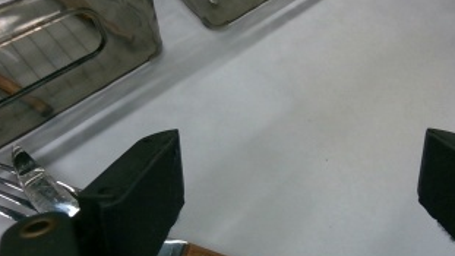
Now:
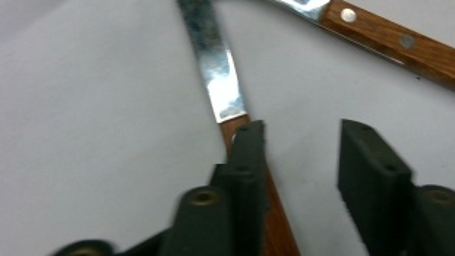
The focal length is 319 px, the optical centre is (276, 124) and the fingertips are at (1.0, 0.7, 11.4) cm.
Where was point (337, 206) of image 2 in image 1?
out of view
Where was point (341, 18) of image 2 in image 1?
out of view
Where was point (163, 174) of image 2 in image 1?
out of view
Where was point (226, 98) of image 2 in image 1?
out of view
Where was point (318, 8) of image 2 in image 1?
[177, 253]
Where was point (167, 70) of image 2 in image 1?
out of view
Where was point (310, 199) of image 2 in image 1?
out of view
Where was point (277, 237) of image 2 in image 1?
out of view
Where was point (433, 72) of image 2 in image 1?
out of view
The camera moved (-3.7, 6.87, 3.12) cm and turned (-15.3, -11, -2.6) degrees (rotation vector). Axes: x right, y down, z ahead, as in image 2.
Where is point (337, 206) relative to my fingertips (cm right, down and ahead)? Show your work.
Same point in image 1: out of view, so can't triangulate
Depth by eye ≈ 13.4 cm
Right of the camera = (x − centre x) × depth / focal length = (337 − 276) × 13.4 / 319 = 2.6 cm
Down from the camera = (y − centre y) × depth / focal length = (206 − 124) × 13.4 / 319 = 3.4 cm
From the fingertips = (right, down, depth) − fingertips = (2.6, 3.4, 13.4) − (1.0, 0.7, 11.4) = (1.6, 2.7, 2.0) cm
Between the fingers? no
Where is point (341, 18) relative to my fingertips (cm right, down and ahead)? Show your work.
Same point in image 1: out of view, so can't triangulate
Depth by eye ≈ 13.4 cm
Right of the camera = (x − centre x) × depth / focal length = (341 − 276) × 13.4 / 319 = 2.7 cm
Down from the camera = (y − centre y) × depth / focal length = (18 − 124) × 13.4 / 319 = -4.5 cm
From the fingertips = (right, down, depth) − fingertips = (2.7, -4.5, 13.4) − (1.0, 0.7, 11.4) = (1.7, -5.2, 2.0) cm
Between the fingers? no
